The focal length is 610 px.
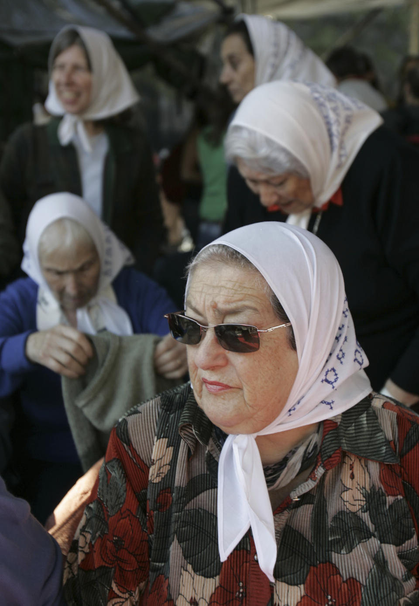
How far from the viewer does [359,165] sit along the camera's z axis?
2.37 metres

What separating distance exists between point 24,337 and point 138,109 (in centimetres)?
332

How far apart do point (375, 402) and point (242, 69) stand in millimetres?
2422

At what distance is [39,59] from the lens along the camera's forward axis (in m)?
5.80

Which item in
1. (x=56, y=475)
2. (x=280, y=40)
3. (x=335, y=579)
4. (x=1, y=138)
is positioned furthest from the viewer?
(x=1, y=138)

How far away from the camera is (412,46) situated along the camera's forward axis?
30.6 ft

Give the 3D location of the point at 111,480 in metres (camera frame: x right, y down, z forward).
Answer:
(-0.26, 0.46, 1.60)

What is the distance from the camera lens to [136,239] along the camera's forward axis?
369 cm

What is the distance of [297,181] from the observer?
2393 millimetres

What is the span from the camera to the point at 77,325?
2.58 metres

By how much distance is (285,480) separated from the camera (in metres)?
1.62

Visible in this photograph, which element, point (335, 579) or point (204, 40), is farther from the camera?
point (204, 40)

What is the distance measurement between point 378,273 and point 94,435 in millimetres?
1232

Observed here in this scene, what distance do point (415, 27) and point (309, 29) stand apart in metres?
6.40

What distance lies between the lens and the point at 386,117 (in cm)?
434

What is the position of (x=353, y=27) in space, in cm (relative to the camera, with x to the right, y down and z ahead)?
(181, -347, 770)

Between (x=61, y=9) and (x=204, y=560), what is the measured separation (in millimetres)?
6281

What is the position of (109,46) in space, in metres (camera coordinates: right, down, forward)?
(-0.60, -1.54, 3.67)

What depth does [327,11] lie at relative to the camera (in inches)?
268

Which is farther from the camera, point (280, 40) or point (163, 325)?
point (280, 40)

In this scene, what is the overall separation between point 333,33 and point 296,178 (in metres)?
14.0

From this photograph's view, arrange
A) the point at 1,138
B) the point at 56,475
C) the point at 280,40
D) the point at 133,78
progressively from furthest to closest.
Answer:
the point at 133,78
the point at 1,138
the point at 280,40
the point at 56,475
